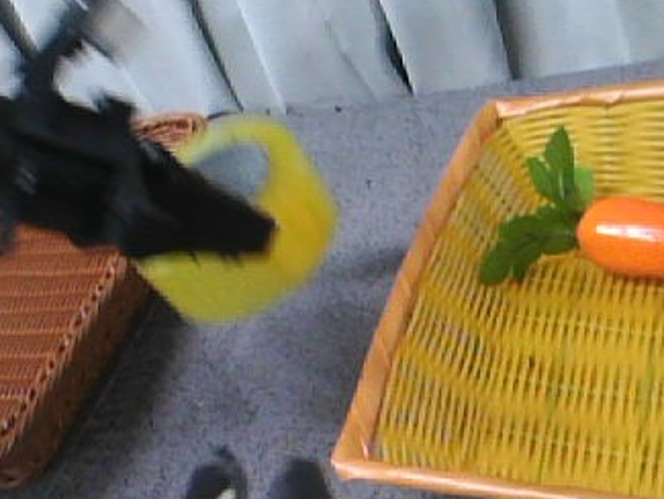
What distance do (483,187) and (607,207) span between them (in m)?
0.075

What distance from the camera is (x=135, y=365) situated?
25.81 inches

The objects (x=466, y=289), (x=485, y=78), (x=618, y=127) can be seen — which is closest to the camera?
(x=466, y=289)

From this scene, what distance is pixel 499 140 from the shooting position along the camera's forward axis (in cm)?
61.8

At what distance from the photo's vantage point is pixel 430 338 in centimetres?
51.9

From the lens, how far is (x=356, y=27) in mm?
757

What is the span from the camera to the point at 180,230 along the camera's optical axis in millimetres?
477

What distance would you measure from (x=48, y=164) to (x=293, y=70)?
0.393 meters

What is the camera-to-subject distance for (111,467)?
591 mm

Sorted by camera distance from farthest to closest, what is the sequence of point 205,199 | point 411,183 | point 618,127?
point 411,183 > point 618,127 > point 205,199

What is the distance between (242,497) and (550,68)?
0.695 metres

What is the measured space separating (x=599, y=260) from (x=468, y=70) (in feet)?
0.847

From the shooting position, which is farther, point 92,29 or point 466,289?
point 466,289

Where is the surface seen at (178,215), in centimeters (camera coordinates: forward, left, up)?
(47.4, 7.3, 1.6)

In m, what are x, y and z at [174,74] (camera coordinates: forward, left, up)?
(0.861, 0.137, 0.152)

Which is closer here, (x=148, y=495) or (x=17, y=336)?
(x=148, y=495)

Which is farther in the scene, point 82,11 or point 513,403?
point 513,403

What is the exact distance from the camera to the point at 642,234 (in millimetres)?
532

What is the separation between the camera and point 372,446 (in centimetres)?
45.9

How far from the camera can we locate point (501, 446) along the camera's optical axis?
49.5 cm

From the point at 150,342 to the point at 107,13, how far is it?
0.913ft

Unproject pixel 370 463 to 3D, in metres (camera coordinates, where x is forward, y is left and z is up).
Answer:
(0.438, -0.017, -0.093)

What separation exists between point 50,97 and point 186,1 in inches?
15.58
